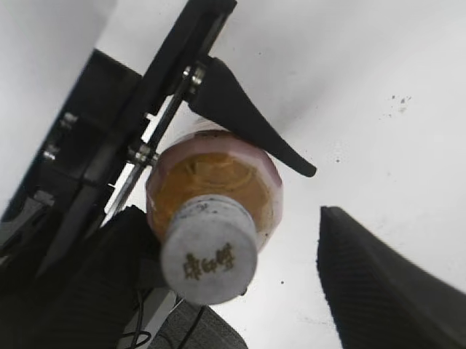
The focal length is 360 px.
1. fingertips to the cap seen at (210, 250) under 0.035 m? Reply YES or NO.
YES
